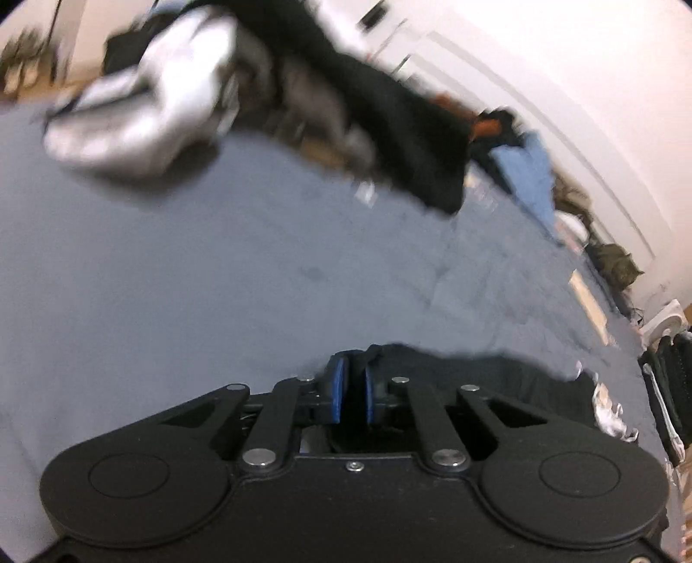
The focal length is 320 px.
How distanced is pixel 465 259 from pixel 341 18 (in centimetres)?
77.3

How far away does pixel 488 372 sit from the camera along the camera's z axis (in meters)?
0.232

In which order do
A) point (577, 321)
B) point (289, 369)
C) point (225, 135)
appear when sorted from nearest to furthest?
point (289, 369) < point (225, 135) < point (577, 321)

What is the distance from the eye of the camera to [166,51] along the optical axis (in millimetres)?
143

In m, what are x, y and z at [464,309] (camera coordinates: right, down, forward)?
(0.104, 0.022, 0.296)

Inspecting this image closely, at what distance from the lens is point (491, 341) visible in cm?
29.2

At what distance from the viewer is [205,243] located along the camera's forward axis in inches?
7.37

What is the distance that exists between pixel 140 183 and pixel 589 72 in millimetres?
1773

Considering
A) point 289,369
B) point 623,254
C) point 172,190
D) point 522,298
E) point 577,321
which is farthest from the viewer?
point 623,254

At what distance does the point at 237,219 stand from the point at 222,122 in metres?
0.076

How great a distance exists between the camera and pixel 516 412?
0.079 meters

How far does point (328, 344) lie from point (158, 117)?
17.3 centimetres

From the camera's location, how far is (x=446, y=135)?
37.0 centimetres

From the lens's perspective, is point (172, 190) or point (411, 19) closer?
point (172, 190)

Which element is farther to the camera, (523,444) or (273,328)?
(273,328)

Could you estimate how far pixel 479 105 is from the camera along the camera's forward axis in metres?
1.299

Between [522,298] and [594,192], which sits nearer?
[522,298]

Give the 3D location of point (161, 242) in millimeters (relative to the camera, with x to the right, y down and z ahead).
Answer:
(-116, -26, 168)

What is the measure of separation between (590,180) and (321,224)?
1.629 m

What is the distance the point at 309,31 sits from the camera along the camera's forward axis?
0.212 meters

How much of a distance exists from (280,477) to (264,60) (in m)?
0.331

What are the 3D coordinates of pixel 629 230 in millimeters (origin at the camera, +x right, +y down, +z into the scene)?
(1477, -297, 1251)

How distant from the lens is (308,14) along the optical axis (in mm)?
202
